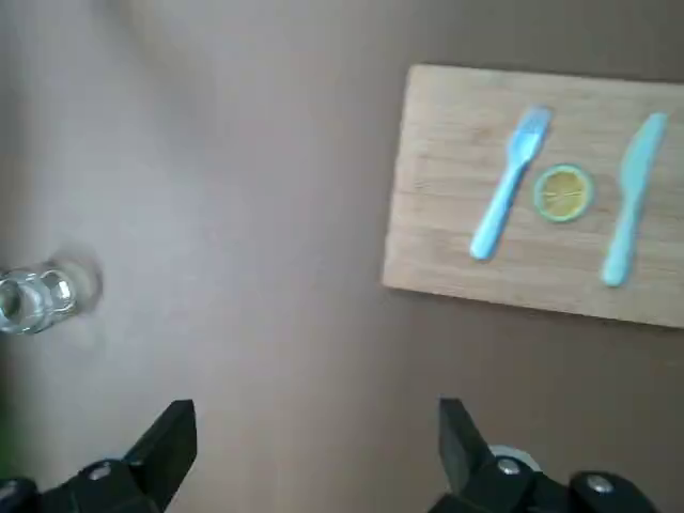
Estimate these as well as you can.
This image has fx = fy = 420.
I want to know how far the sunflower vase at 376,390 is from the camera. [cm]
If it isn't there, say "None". None
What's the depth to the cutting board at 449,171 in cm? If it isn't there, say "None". 44.6 centimeters.
